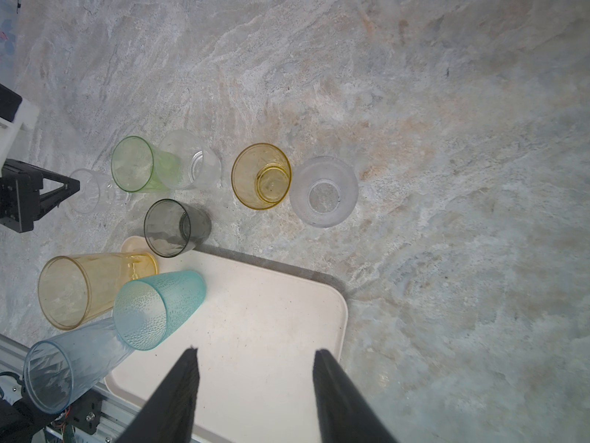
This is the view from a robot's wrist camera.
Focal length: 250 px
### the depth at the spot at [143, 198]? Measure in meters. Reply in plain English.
Around 0.410 m.

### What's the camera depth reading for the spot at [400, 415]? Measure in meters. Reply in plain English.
Depth: 0.352 m.

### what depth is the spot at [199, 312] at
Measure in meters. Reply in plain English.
Approximately 0.390 m.

